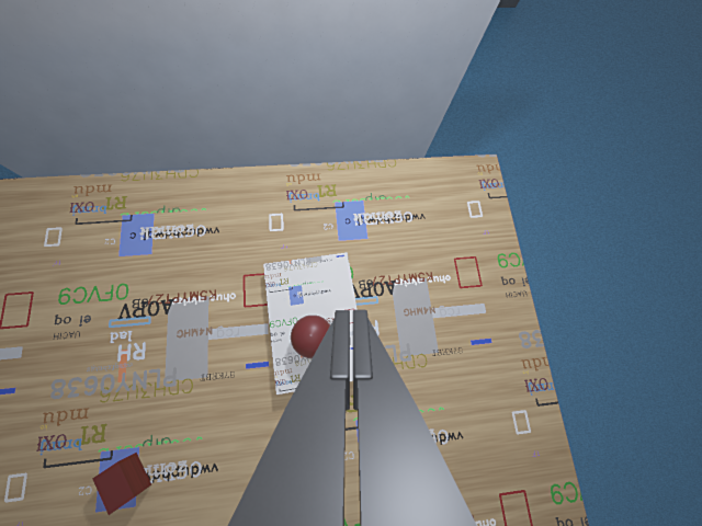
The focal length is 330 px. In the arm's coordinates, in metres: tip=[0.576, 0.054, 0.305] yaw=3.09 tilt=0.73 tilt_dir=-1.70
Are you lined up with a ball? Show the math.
Ball: at (308, 334)
Spot straight below the gripper: (334, 346)
Gap right in the image ≈ -0.034 m
Gap up in the image ≈ 0.013 m
Image right, in the arm's axes = (cos(yaw), sin(yaw)) = (cos(3.09), sin(3.09)) = (-0.999, 0.052)
Image up, in the arm's axes = (-sin(yaw), cos(yaw)) = (-0.052, -0.999)
Move = gap right × image right + gap up × image up = -0.034 × (-0.999, 0.052) + 0.013 × (-0.052, -0.999) = (0.033, -0.015) m
New position = tip + move = (0.576, 0.054) + (0.033, -0.015) = (0.609, 0.039) m
Length of the move = √(0.033² + (-0.015)²) = 0.036 m
Lined up (within 0.02 m)? 0.036 ≥ 0.02, so no
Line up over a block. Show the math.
Block: at (122, 482)
Spot straight below the gripper: (334, 346)
Gap right in the image ≈ -0.249 m
Gap up in the image ≈ -0.156 m
Image right, in the arm's axes = (cos(yaw), sin(yaw)) = (cos(3.09), sin(3.09)) = (-0.999, 0.052)
Image up, in the arm's axes = (-sin(yaw), cos(yaw)) = (-0.052, -0.999)
Move = gap right × image right + gap up × image up = -0.249 × (-0.999, 0.052) + (-0.156) × (-0.052, -0.999) = (0.257, 0.143) m
New position = tip + move = (0.576, 0.054) + (0.257, 0.143) = (0.833, 0.197) m
Length of the move = √(0.257² + 0.143²) = 0.294 m
Lined up to begin with (within 0.02 m)? 0.294 ≥ 0.02, so no
